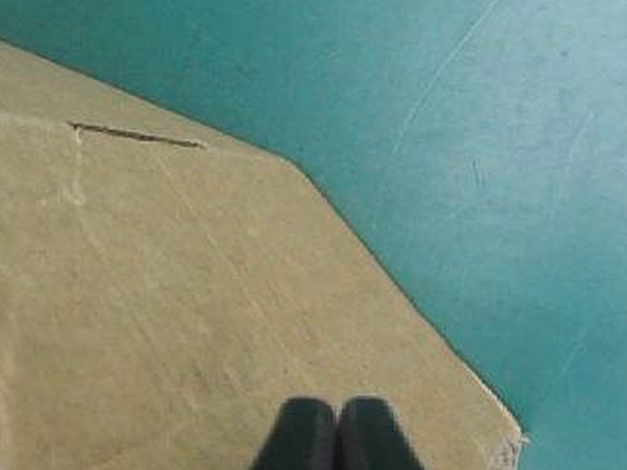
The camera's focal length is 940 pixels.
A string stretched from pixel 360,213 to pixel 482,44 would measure 6.1 cm.
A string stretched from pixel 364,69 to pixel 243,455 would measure 16.9 cm.
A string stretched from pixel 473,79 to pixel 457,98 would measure 0.7 cm.
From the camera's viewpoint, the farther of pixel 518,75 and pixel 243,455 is pixel 518,75.
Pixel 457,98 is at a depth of 27.5 cm.
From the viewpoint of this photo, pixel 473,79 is 27.4 cm away.
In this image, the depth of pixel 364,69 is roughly 28.3 cm.
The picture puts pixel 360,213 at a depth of 28.3 cm.
